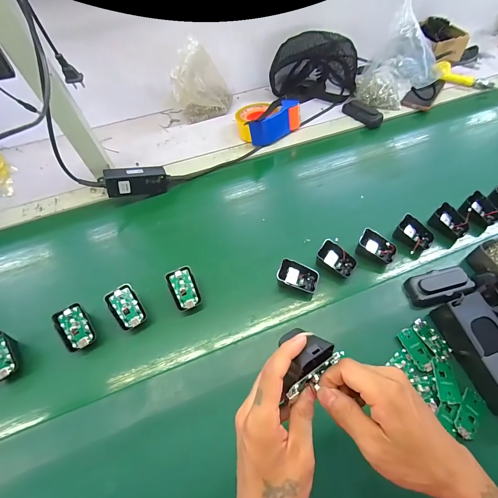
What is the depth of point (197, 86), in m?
0.681
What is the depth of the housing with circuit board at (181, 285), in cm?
47.5
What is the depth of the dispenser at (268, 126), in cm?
71.4
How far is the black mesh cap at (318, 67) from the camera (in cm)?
77.2
